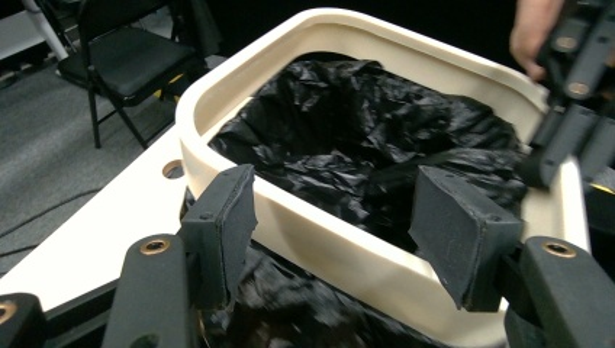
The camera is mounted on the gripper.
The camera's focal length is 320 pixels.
Q: Depth of the point at column 21, row 184 from the viewer? Round it.
A: 136 centimetres
Q: So how far away from us is the point at column 447, row 242 in this picture? Round it.
A: 8 centimetres
Q: The point at column 50, row 41 is how far from the camera? Round it.
A: 174 centimetres
